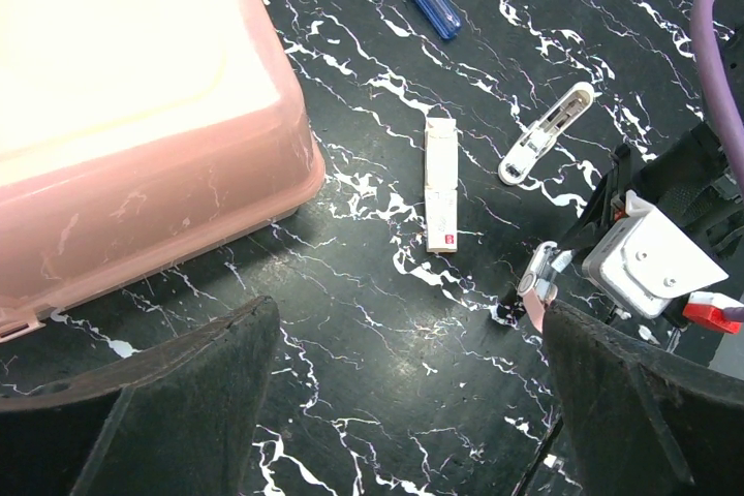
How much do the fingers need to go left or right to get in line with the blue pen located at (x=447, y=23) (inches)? Roughly 1.3 inches to the right.
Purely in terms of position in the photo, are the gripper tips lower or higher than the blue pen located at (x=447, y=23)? The gripper tips are lower in the photo.
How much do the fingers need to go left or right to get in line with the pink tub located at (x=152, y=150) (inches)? Roughly 4.0 inches to the left.
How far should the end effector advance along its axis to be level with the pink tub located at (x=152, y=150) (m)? I'd say 0.059 metres.
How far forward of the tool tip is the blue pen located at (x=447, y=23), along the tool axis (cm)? 36.4 centimetres from the fingertips.
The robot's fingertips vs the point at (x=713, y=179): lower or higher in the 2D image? The robot's fingertips are lower in the 2D image.
